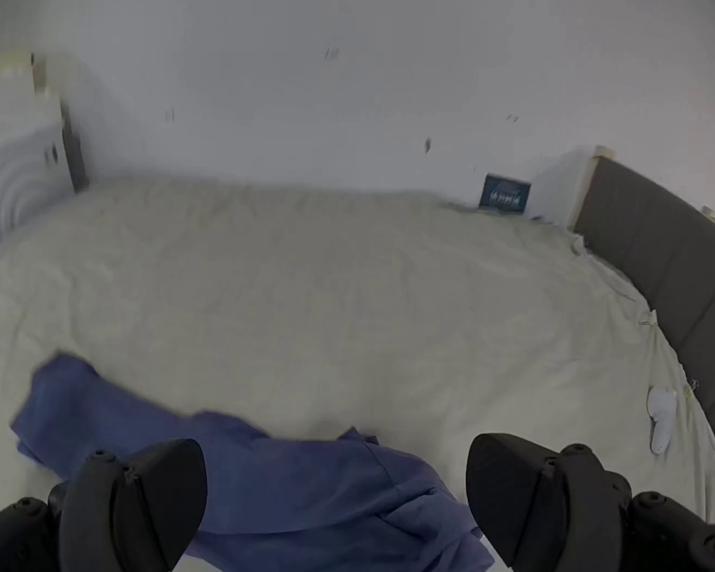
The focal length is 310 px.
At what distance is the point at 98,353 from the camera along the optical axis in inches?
12.84

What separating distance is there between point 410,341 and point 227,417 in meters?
0.26

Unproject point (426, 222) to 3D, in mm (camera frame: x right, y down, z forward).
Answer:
(170, -154, 738)

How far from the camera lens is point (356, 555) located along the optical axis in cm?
18.0

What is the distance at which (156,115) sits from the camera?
3.096 ft

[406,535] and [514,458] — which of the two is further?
[406,535]

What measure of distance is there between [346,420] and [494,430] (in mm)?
180

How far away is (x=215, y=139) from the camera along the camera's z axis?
39.54 inches

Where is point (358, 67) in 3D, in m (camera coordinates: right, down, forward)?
(0.012, -0.684, 0.824)

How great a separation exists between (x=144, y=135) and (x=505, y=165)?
1402mm

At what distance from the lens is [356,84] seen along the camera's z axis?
857 mm

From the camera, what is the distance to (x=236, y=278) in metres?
0.49

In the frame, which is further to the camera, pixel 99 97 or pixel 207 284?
pixel 99 97

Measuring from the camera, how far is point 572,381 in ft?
1.27

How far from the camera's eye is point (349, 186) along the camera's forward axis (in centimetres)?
91.0

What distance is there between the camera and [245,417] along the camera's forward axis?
1.018 ft

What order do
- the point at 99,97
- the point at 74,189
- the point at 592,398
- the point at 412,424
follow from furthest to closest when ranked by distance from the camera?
1. the point at 99,97
2. the point at 74,189
3. the point at 592,398
4. the point at 412,424

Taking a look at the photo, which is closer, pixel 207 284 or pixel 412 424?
pixel 412 424

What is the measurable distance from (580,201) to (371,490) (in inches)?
46.50

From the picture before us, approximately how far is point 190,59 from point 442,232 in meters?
1.06

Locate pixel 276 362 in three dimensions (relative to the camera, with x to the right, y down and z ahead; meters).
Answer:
(-0.102, 0.095, 0.372)

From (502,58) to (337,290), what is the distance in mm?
896

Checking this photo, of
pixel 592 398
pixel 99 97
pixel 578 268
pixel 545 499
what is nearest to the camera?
pixel 545 499
